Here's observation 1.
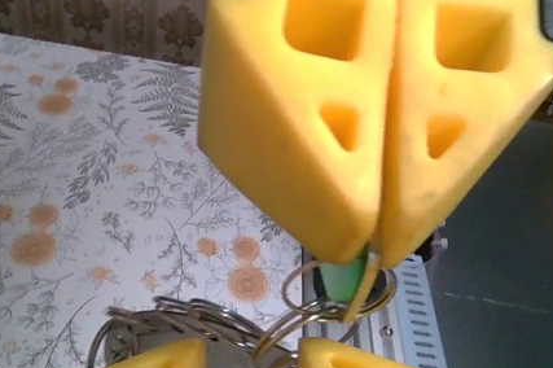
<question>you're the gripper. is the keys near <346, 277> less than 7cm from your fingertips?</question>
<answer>Yes.</answer>
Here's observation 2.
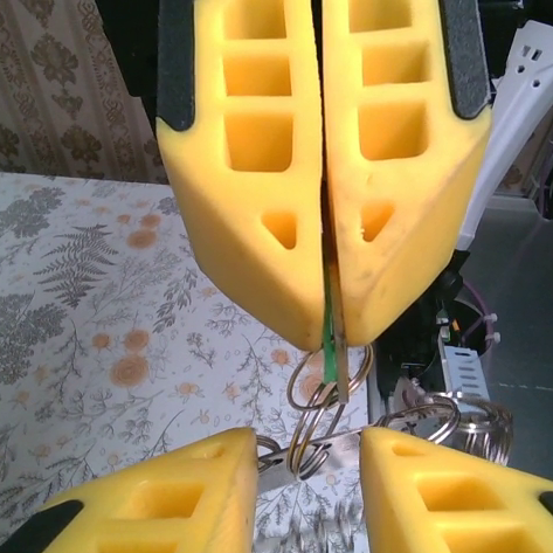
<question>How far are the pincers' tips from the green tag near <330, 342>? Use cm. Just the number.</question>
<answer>3.3</answer>
